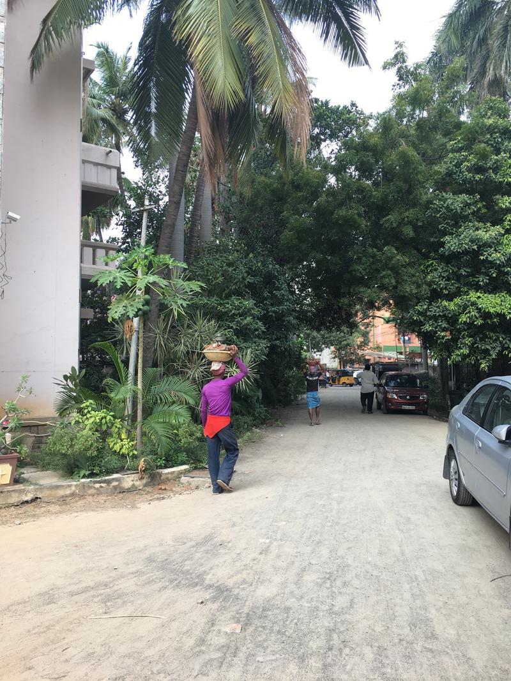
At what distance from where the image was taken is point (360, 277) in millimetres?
16406

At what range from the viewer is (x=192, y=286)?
28.9ft

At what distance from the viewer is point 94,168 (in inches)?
514

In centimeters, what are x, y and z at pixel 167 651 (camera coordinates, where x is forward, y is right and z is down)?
(325, -54, 189)

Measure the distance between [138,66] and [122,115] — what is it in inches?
659

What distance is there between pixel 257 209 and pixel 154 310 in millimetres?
8454

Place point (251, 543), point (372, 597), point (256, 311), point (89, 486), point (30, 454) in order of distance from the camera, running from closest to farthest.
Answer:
point (372, 597) → point (251, 543) → point (89, 486) → point (30, 454) → point (256, 311)

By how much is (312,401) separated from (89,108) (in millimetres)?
17608

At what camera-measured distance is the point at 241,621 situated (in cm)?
363

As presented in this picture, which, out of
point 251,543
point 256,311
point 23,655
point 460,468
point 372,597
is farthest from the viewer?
point 256,311

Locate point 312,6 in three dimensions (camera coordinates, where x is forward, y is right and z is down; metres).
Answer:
(11.85, 1.27, -7.41)

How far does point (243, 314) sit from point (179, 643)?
9666 millimetres

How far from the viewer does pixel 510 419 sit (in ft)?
16.4

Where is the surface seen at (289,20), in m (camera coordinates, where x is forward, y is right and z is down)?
(12.42, 0.78, -7.44)

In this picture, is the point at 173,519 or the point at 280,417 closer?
the point at 173,519

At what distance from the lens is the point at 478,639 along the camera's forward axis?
3400 mm

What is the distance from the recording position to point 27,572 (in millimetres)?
4691

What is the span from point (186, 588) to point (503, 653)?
227 cm

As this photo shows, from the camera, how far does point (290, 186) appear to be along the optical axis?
55.8ft

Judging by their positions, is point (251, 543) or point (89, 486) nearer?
point (251, 543)

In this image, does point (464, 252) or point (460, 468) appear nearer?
point (460, 468)

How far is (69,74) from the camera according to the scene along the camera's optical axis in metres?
10.4

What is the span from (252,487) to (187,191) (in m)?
14.5
